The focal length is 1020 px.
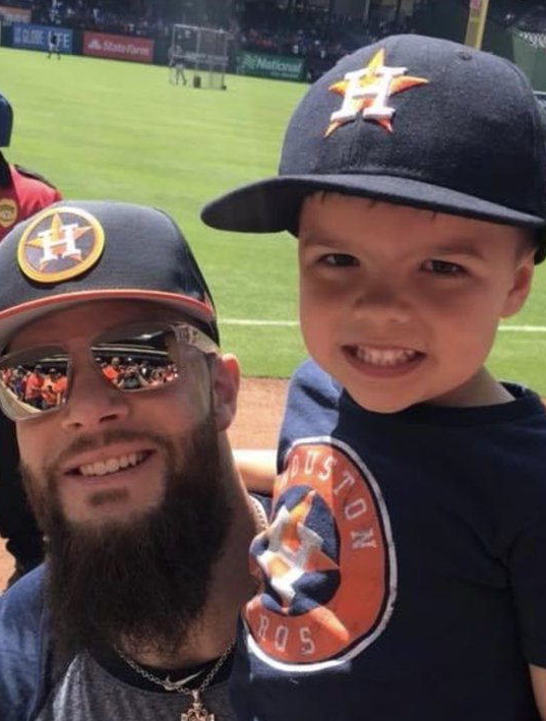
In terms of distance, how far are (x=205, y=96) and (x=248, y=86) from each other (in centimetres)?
877

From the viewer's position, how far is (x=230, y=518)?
229 cm

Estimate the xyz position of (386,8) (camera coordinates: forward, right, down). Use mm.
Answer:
(74276, 8104, -24963)

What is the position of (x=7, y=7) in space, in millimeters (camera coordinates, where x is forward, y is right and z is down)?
(56184, -14249, -18903)

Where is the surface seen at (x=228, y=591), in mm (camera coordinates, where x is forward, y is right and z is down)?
(2223, -98, 506)

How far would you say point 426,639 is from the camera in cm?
172

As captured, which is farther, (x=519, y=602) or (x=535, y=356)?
(x=535, y=356)

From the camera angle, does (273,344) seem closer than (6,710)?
No

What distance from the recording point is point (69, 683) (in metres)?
2.00

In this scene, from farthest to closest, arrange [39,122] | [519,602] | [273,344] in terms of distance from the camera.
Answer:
[39,122]
[273,344]
[519,602]

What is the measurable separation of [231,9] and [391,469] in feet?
232

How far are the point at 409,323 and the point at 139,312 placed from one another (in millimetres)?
722

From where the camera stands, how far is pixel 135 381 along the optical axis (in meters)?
2.25

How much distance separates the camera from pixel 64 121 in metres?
23.7

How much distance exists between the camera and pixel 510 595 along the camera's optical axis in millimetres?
1720

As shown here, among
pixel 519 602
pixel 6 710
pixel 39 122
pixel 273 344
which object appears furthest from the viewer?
pixel 39 122

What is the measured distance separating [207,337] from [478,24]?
3690cm

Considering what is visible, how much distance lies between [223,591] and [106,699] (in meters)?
0.36

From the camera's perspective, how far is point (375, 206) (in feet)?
5.98

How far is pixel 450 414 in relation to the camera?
181 cm

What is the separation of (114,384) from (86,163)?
1637 centimetres

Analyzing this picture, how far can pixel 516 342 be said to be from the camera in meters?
10.5

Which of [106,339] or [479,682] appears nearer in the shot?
[479,682]
